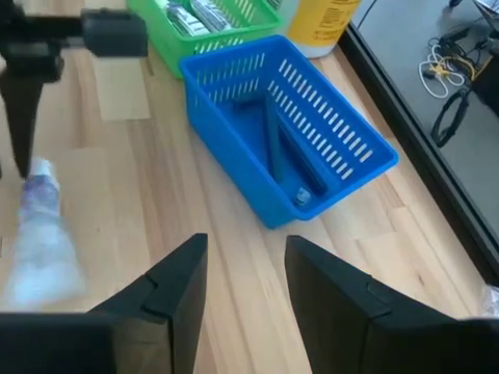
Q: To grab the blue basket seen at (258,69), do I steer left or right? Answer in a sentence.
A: Relative to the gripper, the blue basket seen at (258,69) is on the right.
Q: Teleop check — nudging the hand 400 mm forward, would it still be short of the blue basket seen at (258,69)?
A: no
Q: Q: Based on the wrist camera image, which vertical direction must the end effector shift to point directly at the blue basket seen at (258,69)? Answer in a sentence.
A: To line up on the blue basket seen at (258,69), the camera view shows the gripper should go up.
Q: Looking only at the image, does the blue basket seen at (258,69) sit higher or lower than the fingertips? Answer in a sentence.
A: In the image, the blue basket seen at (258,69) appears higher than the fingertips.
